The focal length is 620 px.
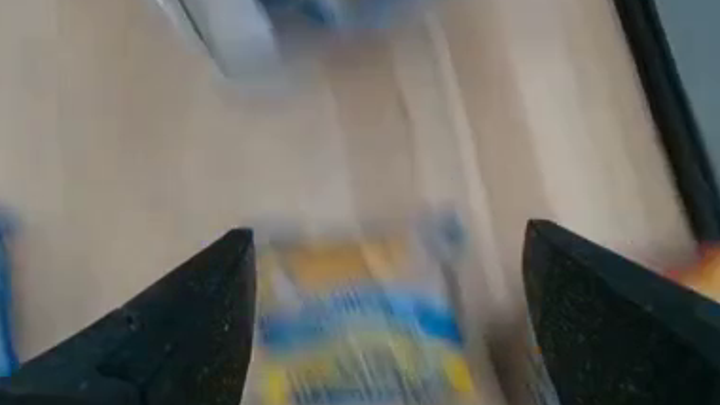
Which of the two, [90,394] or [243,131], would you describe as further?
[243,131]

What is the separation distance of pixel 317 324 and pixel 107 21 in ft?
0.842

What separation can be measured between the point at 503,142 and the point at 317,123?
0.136 m

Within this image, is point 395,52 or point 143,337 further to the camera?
point 395,52

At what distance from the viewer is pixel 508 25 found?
47.0 centimetres

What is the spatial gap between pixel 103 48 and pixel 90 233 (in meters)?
0.130

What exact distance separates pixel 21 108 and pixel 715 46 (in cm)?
156.4

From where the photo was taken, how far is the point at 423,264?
14.86 inches

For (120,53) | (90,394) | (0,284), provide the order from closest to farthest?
(90,394) < (0,284) < (120,53)

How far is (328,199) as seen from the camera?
0.418 metres

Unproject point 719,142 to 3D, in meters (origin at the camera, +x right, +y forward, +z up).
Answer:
(0.819, 1.431, 0.139)

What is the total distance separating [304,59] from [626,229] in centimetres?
26.1

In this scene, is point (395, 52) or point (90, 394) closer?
point (90, 394)

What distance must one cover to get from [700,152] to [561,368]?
42.7 cm

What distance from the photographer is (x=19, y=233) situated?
379 mm

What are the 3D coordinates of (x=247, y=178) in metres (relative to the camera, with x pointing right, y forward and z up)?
(-0.077, 0.411, 0.016)

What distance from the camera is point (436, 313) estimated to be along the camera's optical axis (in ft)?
1.225

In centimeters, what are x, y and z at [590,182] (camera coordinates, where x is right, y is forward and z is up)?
(16.6, 45.3, 1.5)

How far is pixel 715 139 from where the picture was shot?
4.692ft

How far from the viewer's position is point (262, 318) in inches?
14.68

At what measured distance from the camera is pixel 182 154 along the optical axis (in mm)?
407

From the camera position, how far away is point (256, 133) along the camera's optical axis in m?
0.419

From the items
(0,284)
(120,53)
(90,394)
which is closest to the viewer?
(90,394)
